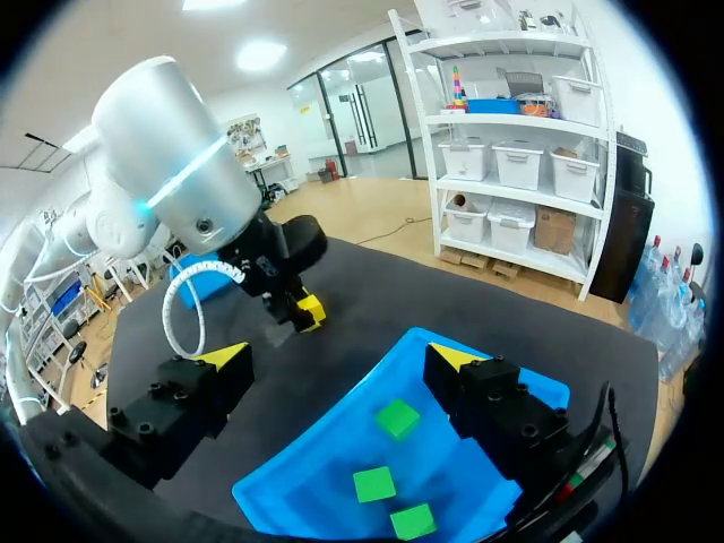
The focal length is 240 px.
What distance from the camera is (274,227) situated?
25.3 cm

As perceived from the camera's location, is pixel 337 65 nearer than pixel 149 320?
No

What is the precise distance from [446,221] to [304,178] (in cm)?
353.6

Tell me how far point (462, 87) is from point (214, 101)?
3.774 meters

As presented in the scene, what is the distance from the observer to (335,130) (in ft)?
12.178

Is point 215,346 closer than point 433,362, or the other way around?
point 433,362

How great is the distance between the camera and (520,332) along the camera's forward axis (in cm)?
23.9

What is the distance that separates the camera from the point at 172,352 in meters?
0.356

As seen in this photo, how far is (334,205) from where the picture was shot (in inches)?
121.25

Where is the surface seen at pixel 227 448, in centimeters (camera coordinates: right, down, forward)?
(-14.3, 22.2, 19.5)

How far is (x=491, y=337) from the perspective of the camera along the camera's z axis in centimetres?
25.0

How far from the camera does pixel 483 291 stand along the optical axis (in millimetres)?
320

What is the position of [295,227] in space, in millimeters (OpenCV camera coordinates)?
(-58, -40, 262)

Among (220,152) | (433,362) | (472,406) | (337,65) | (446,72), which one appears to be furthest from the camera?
(337,65)

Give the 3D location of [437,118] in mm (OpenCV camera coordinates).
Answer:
(511, -828, 1110)

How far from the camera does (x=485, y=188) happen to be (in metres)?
1.115

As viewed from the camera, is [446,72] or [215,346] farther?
[446,72]

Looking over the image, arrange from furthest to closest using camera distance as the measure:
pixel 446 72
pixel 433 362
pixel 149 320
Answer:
pixel 446 72, pixel 149 320, pixel 433 362

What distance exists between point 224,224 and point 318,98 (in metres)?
4.398

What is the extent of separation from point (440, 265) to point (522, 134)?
1119 millimetres

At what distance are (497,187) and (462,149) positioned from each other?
292 millimetres

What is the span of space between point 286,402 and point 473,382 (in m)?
0.252

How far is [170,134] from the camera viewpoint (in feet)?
0.382
